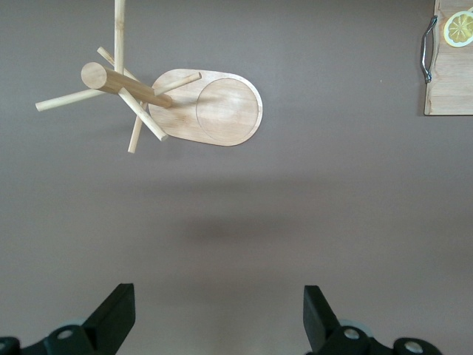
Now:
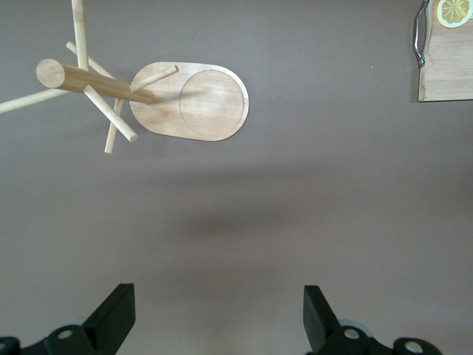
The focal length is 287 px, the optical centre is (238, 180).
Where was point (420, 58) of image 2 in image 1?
[427, 74]
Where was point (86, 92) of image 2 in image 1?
[120, 94]
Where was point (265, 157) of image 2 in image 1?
[276, 163]
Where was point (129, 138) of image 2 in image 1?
[160, 138]
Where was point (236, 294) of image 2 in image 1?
[242, 296]
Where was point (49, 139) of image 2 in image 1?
[69, 138]
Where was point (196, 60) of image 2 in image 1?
[214, 68]
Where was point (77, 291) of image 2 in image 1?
[86, 288]
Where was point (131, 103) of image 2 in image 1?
[150, 106]
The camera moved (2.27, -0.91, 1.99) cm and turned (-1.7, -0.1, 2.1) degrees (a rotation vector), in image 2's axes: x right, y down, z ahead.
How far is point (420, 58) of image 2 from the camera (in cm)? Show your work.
Same point in image 1: (427, 74)
Lens distortion: small
Without the rotation = (427, 74) rotated by (1.7, 0.1, -2.1) degrees = (426, 57)
Shift in x = 426 - 420 = 6 px, too small to triangulate
Depth ~ 50.7 cm
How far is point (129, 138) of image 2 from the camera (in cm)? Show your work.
Same point in image 1: (160, 138)
Lens distortion: small
Without the rotation = (160, 138) rotated by (1.7, 0.1, -2.1) degrees = (159, 132)
Shift in x = 159 - 129 = 30 px
Pixels from centre = 159 - 238 = -79 px
Depth = (focal length * move right - pixels from centre * move ahead) / shift = (287 * 2.27 - (-79) * 1.99) / 30 = (651.49 - (-157.21)) / 30 = 808.7 / 30 = 27.0 cm
